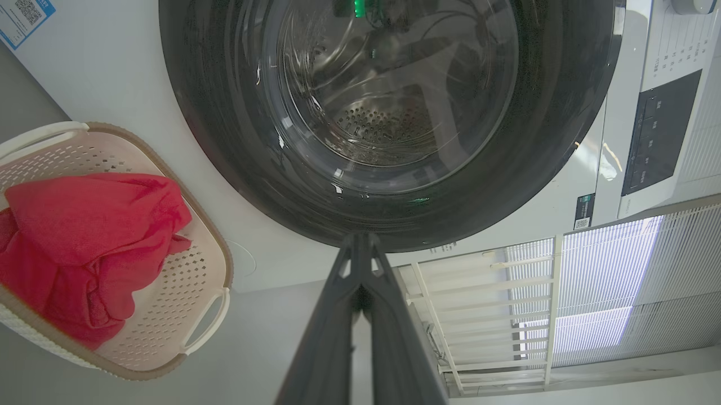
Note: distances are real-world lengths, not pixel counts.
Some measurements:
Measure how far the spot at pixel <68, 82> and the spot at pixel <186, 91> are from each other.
~198 millimetres.

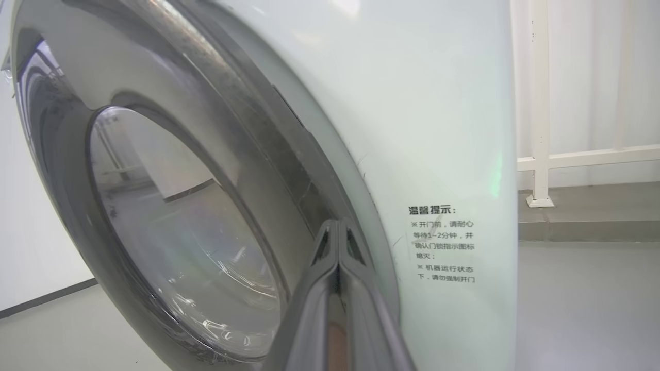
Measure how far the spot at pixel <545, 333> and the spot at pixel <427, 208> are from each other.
~668 millimetres.

